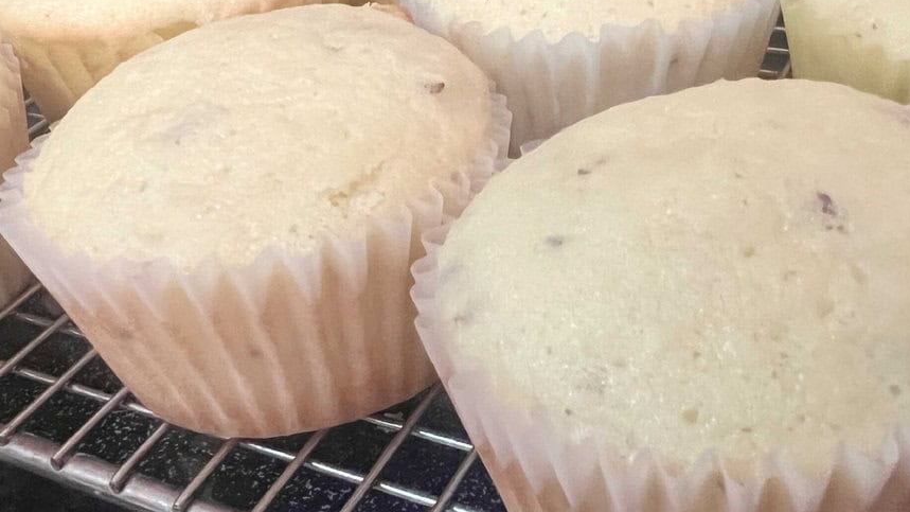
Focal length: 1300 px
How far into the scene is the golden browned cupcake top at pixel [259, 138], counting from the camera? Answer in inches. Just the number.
7.0
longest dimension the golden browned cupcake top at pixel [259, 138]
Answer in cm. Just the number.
6.6
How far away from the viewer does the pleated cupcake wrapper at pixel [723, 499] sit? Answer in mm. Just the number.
141
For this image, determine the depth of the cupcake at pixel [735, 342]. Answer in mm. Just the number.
143
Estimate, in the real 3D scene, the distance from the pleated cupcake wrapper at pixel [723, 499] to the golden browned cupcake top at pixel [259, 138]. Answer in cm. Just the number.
8.3
